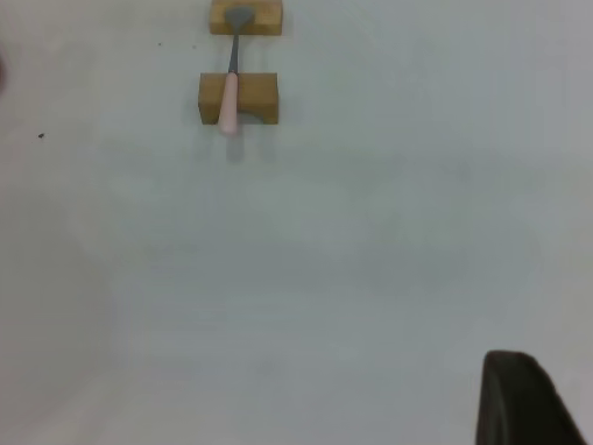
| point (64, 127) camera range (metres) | 0.562 |
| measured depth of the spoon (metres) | 0.545 |
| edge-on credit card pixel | not in the image |
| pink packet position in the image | not in view |
